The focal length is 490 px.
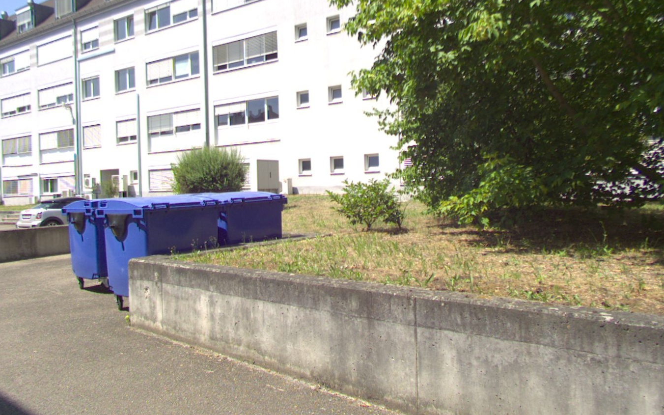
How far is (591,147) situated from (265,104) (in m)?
24.3

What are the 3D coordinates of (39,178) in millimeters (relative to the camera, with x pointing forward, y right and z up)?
(33268, -20849, 1996)

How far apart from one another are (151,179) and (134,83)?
5.66 metres

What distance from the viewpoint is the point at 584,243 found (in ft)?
17.1

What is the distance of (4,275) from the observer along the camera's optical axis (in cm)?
842

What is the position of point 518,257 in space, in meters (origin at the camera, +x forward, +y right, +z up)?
(4.51, 1.63, -0.42)

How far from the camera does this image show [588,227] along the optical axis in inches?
252

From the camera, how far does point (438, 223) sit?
328 inches

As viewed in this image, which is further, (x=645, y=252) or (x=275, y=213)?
(x=275, y=213)

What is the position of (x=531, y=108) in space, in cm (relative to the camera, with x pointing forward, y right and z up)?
(685, 269, 131)

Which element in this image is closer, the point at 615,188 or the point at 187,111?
the point at 615,188

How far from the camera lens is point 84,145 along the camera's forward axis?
30774 mm

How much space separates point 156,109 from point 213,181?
10583 mm

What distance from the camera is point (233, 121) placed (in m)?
27.3

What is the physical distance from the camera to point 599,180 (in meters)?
5.59

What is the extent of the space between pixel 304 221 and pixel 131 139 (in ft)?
78.2

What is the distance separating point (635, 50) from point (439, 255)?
2.90 metres

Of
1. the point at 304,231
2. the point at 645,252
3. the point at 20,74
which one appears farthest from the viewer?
the point at 20,74

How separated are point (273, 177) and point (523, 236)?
1162 cm

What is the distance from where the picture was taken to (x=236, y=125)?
90.2 feet

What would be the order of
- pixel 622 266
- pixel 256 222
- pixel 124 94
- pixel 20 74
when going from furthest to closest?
pixel 20 74
pixel 124 94
pixel 256 222
pixel 622 266

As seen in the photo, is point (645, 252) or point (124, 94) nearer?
point (645, 252)

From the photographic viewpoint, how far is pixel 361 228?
7997 mm
